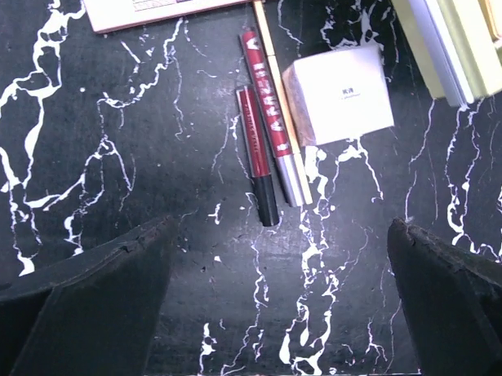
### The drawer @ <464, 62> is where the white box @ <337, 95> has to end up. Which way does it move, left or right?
Right

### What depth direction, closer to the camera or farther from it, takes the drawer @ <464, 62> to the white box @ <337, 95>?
Farther

